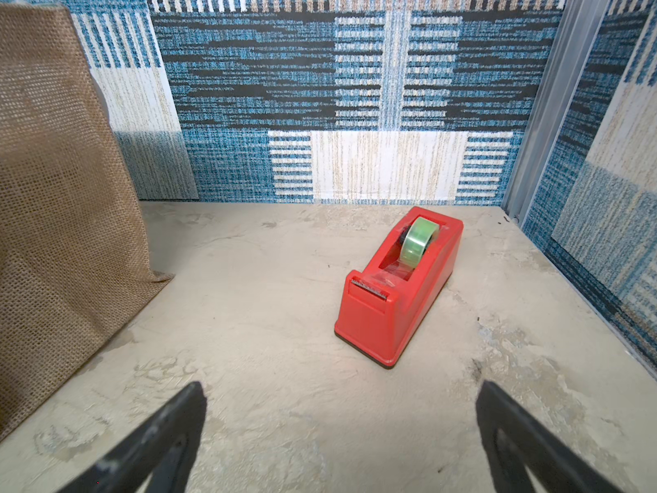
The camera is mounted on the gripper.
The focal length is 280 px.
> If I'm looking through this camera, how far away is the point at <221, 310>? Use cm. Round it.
about 29 cm
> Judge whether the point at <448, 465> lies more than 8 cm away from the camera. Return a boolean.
true
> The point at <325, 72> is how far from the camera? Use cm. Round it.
about 41 cm
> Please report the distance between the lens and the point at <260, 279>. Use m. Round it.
about 0.32 m
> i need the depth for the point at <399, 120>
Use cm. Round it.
about 43 cm
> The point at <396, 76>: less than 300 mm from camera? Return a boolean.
false
